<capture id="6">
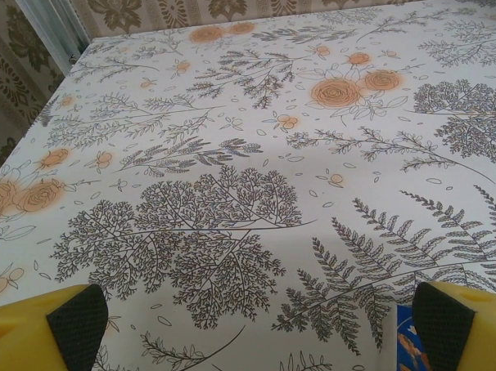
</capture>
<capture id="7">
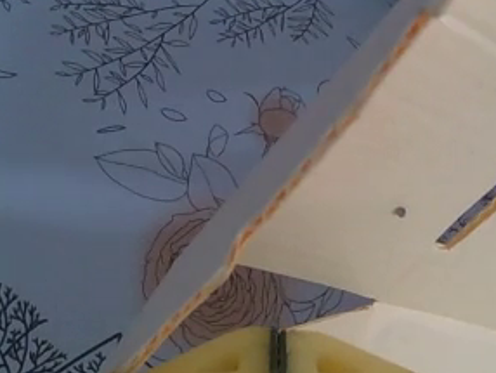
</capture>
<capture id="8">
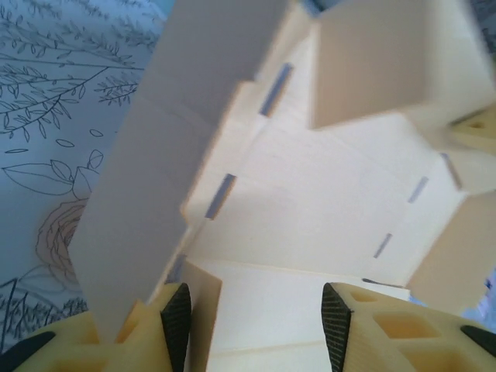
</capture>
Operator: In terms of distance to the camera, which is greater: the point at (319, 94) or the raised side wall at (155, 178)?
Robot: The point at (319, 94).
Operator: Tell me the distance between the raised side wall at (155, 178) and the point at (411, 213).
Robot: Roughly 21.6 cm.
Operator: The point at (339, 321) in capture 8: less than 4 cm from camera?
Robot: No.
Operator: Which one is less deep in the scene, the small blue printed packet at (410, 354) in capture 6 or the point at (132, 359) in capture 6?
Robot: The small blue printed packet at (410, 354) in capture 6.
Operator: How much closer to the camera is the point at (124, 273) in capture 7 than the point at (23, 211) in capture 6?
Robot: 5.4 cm.
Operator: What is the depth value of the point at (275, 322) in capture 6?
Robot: Roughly 15.7 cm.
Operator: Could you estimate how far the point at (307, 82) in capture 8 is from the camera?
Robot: Roughly 11.4 cm.
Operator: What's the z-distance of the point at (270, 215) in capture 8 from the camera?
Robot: Roughly 16.1 cm.
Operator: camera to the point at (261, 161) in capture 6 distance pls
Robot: Roughly 22.5 cm.
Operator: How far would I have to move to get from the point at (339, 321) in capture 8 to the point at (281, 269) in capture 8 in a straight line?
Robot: Roughly 10.3 cm.
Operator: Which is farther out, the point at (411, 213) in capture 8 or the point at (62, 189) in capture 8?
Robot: The point at (411, 213) in capture 8.
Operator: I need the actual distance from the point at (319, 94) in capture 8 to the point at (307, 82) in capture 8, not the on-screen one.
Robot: Roughly 1.2 cm.
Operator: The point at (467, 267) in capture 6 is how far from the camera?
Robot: Roughly 16.0 cm.
